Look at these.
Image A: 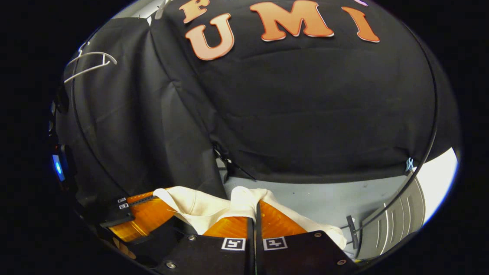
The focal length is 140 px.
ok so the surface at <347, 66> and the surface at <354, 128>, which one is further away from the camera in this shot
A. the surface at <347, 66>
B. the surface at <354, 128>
B
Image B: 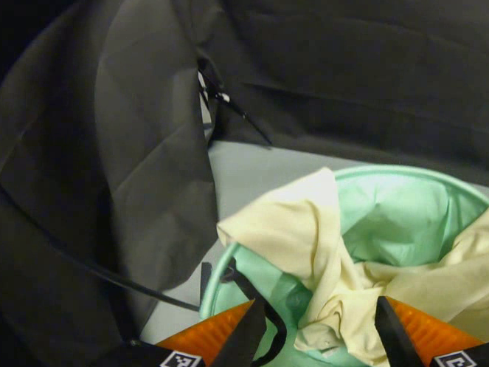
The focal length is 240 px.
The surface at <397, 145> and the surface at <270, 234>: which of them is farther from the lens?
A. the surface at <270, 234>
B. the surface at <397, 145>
B
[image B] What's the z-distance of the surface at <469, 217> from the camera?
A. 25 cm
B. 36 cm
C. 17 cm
C
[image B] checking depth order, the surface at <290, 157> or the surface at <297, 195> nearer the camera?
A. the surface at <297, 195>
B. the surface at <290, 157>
A
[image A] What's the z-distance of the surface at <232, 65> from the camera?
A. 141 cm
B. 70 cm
B
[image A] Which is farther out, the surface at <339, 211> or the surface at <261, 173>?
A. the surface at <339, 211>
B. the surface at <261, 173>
B
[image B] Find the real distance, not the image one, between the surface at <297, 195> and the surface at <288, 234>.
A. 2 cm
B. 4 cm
B
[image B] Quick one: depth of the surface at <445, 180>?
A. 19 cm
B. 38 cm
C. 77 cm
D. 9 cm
A
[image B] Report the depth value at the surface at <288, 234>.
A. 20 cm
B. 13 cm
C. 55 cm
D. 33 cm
A
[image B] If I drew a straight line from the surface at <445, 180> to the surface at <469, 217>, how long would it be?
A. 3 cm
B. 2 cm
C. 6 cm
C
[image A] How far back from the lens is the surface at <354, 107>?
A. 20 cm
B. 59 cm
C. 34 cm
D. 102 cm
B
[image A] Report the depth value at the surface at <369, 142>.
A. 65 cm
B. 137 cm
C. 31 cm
A
